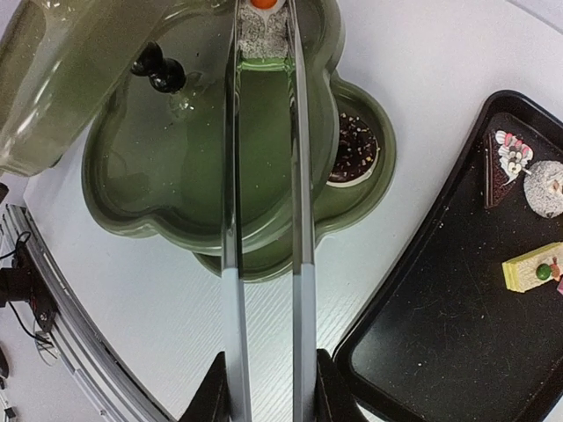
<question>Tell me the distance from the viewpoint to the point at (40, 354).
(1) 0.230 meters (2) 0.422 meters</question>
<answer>2</answer>
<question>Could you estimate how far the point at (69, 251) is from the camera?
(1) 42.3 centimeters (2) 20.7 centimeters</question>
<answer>1</answer>
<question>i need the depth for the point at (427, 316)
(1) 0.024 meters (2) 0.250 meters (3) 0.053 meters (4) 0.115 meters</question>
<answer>2</answer>
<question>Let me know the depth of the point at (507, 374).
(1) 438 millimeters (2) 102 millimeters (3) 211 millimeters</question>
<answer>3</answer>
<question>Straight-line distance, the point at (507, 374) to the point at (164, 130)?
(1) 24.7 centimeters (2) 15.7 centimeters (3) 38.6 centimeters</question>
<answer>3</answer>
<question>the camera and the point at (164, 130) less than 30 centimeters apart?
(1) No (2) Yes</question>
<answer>2</answer>
